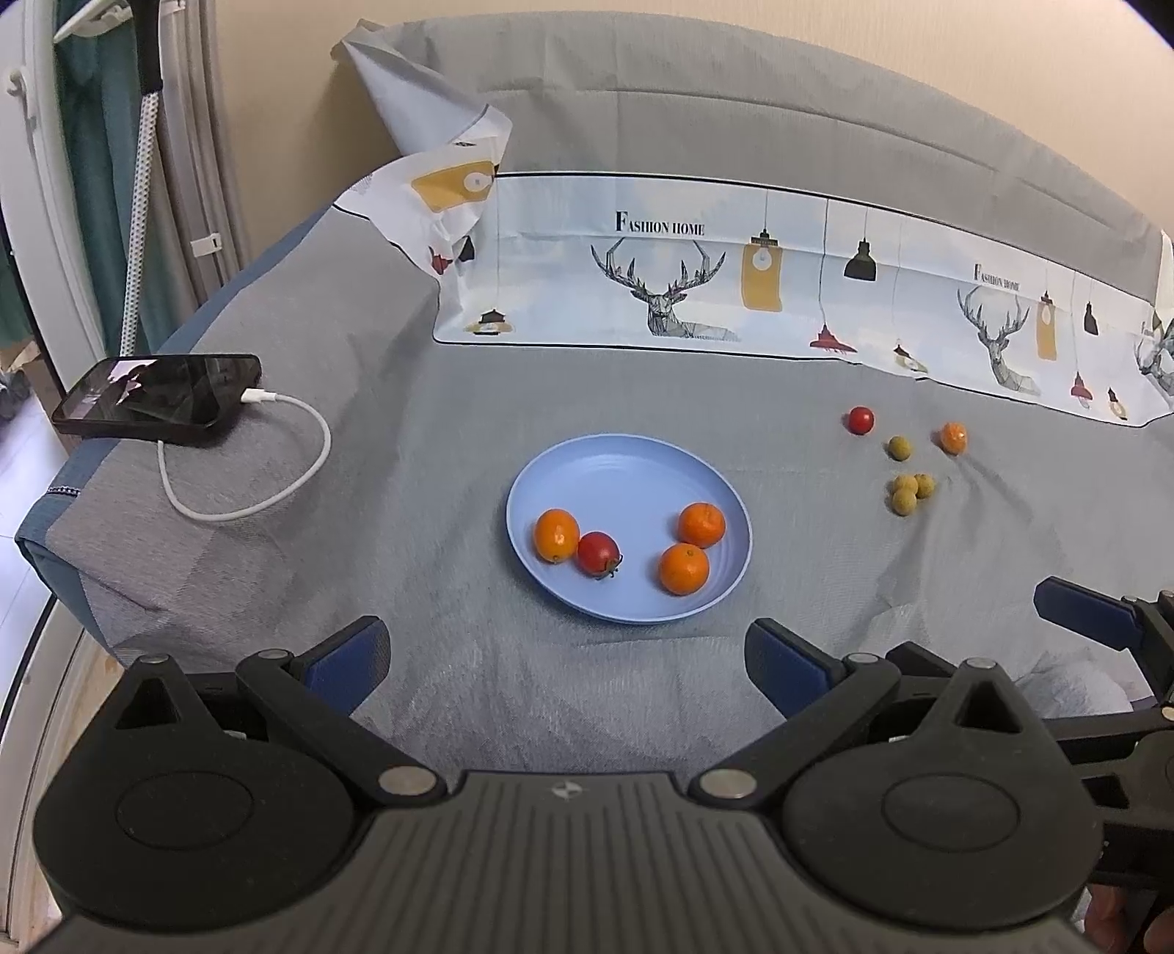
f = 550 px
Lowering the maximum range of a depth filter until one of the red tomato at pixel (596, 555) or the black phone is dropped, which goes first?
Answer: the red tomato
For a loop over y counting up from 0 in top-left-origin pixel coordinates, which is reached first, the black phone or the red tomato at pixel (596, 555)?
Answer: the black phone
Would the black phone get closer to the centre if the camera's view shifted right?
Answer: no
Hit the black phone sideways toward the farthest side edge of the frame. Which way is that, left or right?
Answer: right
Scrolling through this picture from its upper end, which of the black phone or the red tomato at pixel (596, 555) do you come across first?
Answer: the black phone
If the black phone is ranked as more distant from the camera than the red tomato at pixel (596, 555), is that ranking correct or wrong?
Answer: wrong
